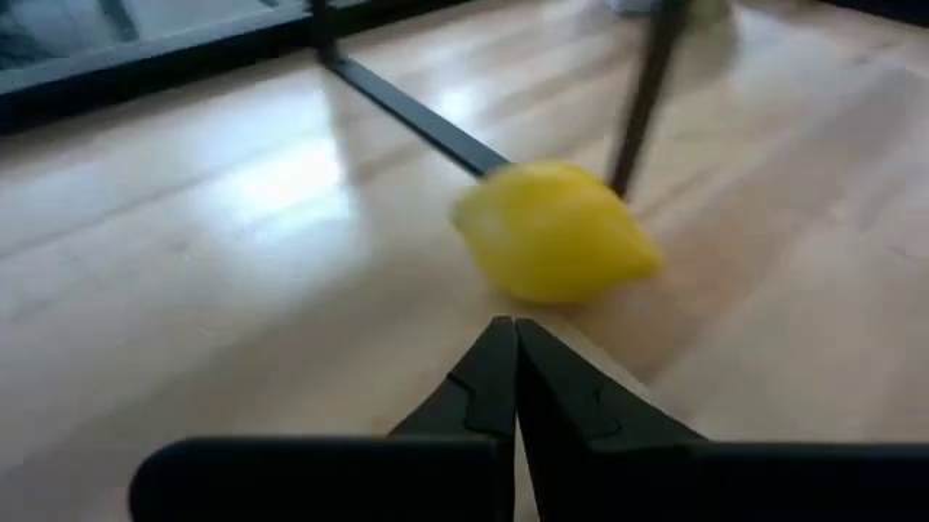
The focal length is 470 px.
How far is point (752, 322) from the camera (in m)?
0.15
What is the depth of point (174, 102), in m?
0.24
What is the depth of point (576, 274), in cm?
13.4
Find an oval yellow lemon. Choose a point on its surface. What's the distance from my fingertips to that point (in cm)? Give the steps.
Where the fingertips would meet: at (511, 348), depth ~ 11.0 cm
Oval yellow lemon: at (552, 234), depth ~ 12.9 cm
Forward = object depth - fingertip depth = 12.9 - 11.0 = 1.9 cm
Right of the fingertips ~ 1.3 cm
Down from the fingertips ~ -2.8 cm
Distance = sqrt(forward**2 + right**2 + down**2) = sqrt(1.9**2 + 1.3**2 + (-2.8)**2) = 3.6 cm
